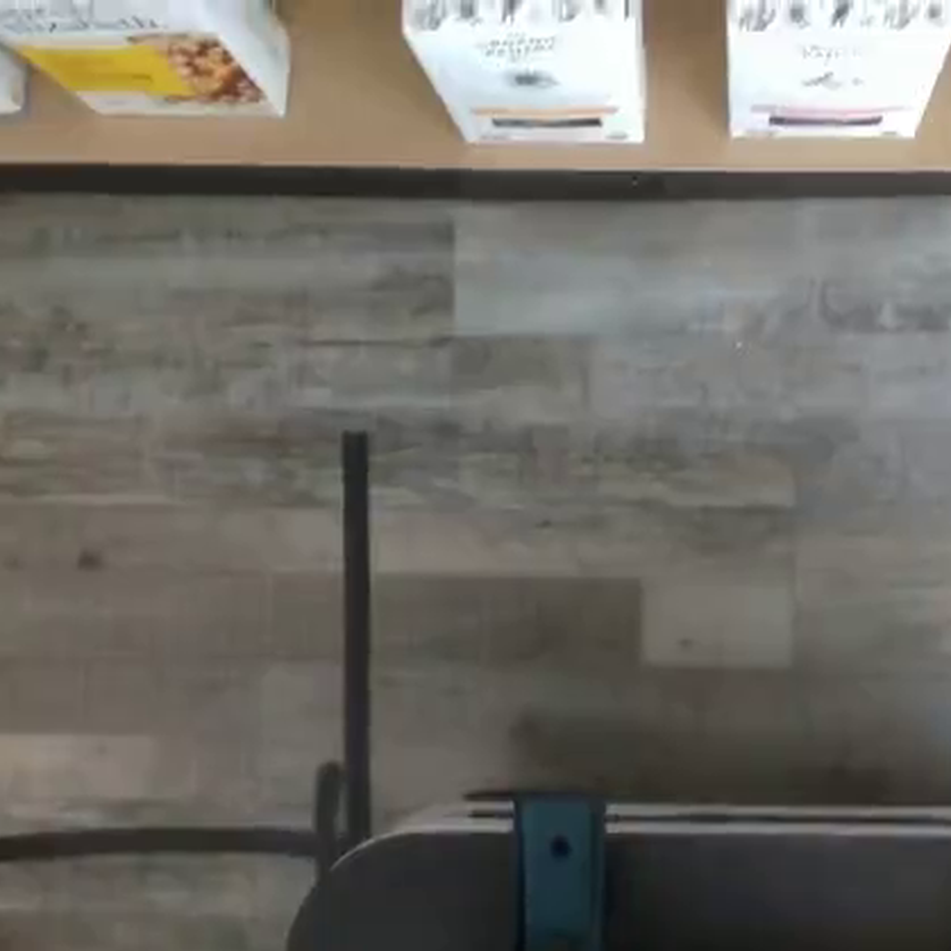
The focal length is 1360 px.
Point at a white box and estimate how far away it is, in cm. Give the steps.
Position in the image: (523, 69)
Opposite edges: (427, 71), (643, 71)
Size in pixels = 643 - 427 = 216 px
Actual size ≈ 12.4 cm
Distance from the camera = focal length · actual size / size in pixels = 1360 · 12.4 / 216 = 78.1 cm
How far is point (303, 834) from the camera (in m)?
0.985
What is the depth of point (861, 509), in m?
0.963
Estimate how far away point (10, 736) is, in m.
1.006
